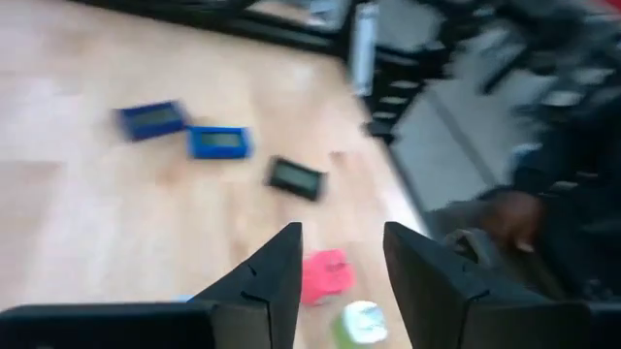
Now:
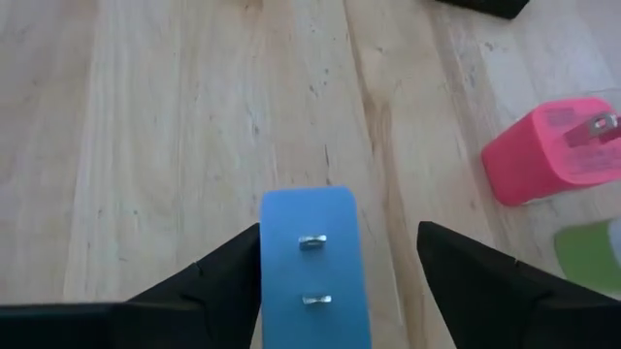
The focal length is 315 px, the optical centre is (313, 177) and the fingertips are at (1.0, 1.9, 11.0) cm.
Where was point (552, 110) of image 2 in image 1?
[320, 254]
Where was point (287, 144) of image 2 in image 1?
[183, 271]
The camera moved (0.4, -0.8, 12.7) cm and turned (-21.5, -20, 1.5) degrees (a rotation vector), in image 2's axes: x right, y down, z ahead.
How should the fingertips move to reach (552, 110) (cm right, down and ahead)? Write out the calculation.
Match in image 1: (320, 254)
Lens distortion: small
Without the rotation = (320, 254) rotated by (21.5, 20, -1.5) degrees = (436, 132)
Disparity in x = 436 - 552 = -116 px
Pixels from centre = 436 - 313 = 123 px
Depth = (focal length · move right - pixels from centre · move ahead) / disparity = (315 · 0.4 - 123 · 12.7) / (-116) = (126 - 1562.1) / (-116) = -1436.1 / (-116) = 12.4 cm
Right of the camera ≈ 9.6 cm
Down from the camera ≈ -2.7 cm
Offset = (right, down, depth) - fingertips = (9.6, -2.7, 12.4) - (1.0, 1.9, 11.0) = (8.6, -4.6, 1.4) cm
Between the fingers? no
